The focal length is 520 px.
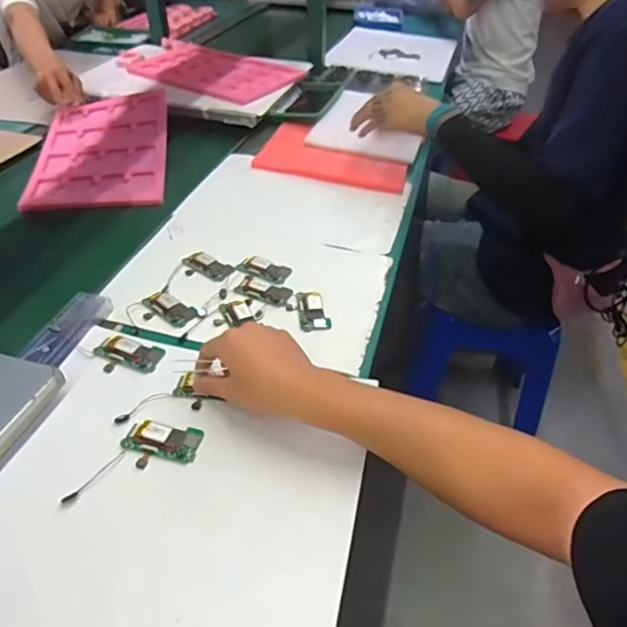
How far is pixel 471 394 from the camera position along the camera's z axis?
4.966 feet

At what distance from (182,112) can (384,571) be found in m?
1.01

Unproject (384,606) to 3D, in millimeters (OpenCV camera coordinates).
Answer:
(138, 574, 1015)

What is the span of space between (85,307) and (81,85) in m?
0.71

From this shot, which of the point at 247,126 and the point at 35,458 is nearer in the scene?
the point at 35,458

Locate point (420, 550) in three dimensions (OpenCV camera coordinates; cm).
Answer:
(26.8, 59.3, 129.8)

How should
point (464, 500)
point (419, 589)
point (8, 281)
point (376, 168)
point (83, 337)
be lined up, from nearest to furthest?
point (464, 500) → point (83, 337) → point (8, 281) → point (376, 168) → point (419, 589)

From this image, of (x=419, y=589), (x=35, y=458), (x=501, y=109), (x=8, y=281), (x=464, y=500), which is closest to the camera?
(x=464, y=500)

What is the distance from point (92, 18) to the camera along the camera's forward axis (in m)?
1.64

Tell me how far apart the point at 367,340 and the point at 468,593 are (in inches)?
37.07

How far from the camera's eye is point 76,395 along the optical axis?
0.54 m

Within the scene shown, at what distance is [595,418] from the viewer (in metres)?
1.43

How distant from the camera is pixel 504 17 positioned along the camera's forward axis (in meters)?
1.64

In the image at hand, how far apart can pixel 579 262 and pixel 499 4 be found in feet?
3.73

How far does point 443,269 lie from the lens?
1.02 metres

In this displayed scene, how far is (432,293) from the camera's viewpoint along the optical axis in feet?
3.57

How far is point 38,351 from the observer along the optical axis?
56.9cm

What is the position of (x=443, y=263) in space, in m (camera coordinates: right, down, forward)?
(0.256, -0.099, 1.018)

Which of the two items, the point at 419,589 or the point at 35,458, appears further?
the point at 419,589

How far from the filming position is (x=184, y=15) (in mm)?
1740

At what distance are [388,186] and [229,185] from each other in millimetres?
282

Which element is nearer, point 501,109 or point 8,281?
point 8,281

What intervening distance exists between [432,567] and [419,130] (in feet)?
3.38
